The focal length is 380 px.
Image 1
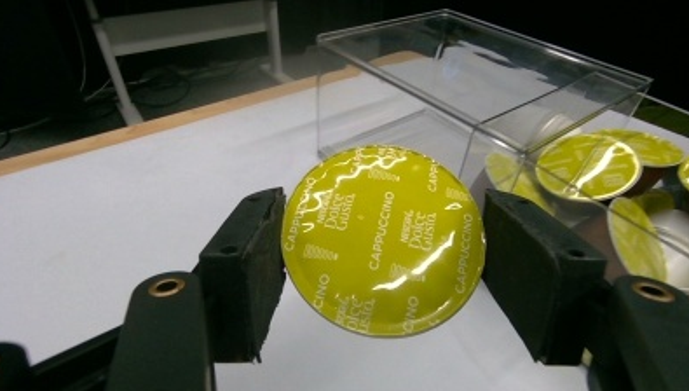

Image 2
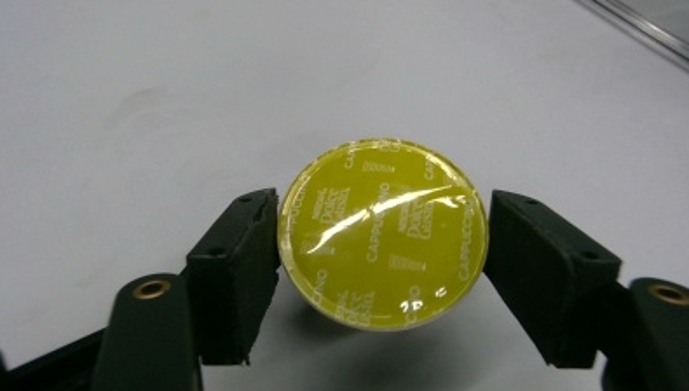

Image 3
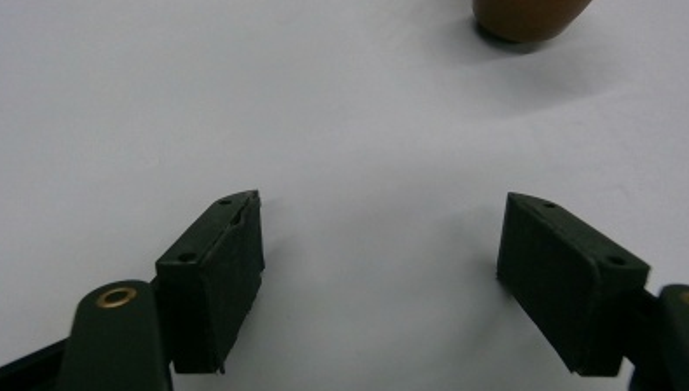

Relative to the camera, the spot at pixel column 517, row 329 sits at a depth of 13.8 cm.
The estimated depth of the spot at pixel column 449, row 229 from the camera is 16.0 cm.
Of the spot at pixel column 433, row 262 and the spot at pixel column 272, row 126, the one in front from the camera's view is the spot at pixel column 433, row 262.
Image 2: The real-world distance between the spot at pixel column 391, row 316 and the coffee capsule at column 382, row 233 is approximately 1.9 cm.
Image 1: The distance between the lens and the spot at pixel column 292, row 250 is 9.3 cm.
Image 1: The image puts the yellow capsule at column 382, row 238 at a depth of 9.2 cm.
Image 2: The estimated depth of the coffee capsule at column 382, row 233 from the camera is 9.1 cm.
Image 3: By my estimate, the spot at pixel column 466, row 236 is 15.9 cm from the camera.
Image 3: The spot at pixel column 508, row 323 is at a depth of 14.0 cm.
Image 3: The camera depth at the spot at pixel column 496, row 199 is 17.0 cm.
